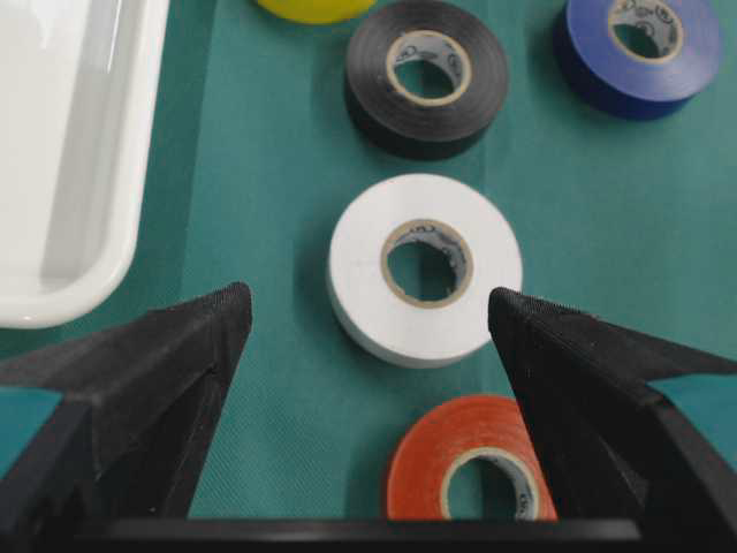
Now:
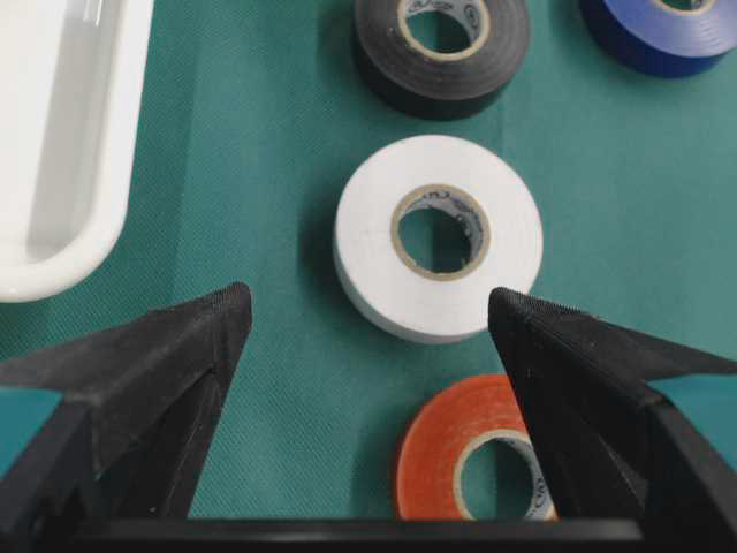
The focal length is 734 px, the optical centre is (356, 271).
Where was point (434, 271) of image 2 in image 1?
[421, 299]
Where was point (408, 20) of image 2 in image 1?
[396, 68]
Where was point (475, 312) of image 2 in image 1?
[458, 338]
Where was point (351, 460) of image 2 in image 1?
[344, 478]
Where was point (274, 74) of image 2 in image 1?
[272, 118]
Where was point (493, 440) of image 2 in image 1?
[477, 458]
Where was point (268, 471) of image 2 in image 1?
[266, 489]
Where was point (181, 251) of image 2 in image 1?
[184, 282]
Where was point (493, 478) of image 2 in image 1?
[478, 495]
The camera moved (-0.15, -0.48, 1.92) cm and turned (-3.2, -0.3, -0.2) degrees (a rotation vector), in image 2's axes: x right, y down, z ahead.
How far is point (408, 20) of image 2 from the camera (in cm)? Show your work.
In image 1: (396, 68)
Lens distortion: small
Without the rotation = (396, 68) rotated by (3.2, 0.3, 0.2) degrees = (401, 23)
Parallax in x = 401 - 408 = -7 px, too small to triangulate
Estimated depth: about 30.9 cm
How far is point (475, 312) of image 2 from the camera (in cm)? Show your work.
In image 1: (458, 338)
Lens distortion: small
Without the rotation = (458, 338) rotated by (3.2, 0.3, 0.2) degrees = (461, 297)
Parallax in y = 297 - 312 = -15 px
Pixels from centre = 297 - 271 = 26 px
Depth = (focal length * move down - pixels from centre * move ahead) / parallax = (734 * (-0.48) - 26 * 1.92) / (-15) = (-352.32 - 49.92) / (-15) = -402.24 / (-15) = 26.8 cm
